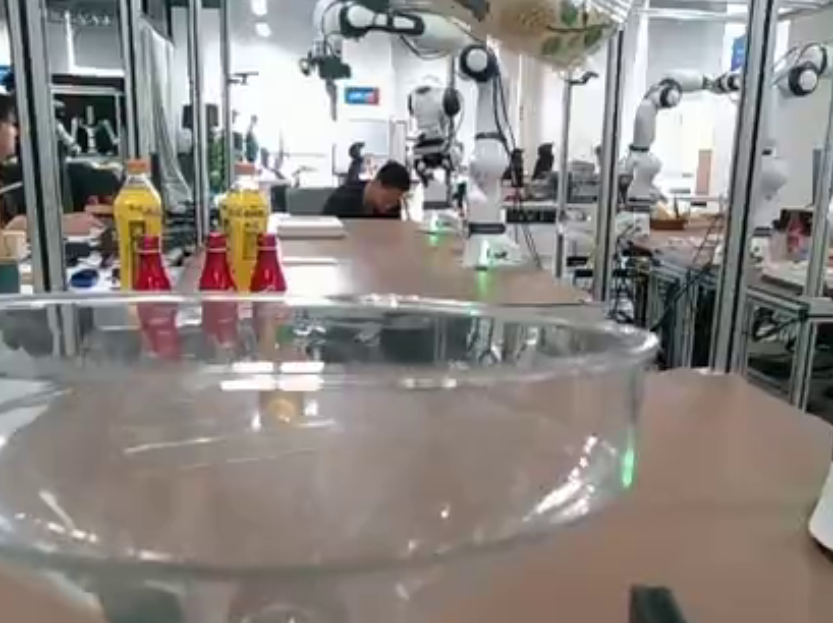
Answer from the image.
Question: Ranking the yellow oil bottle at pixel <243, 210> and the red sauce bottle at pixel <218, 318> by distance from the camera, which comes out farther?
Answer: yellow oil bottle

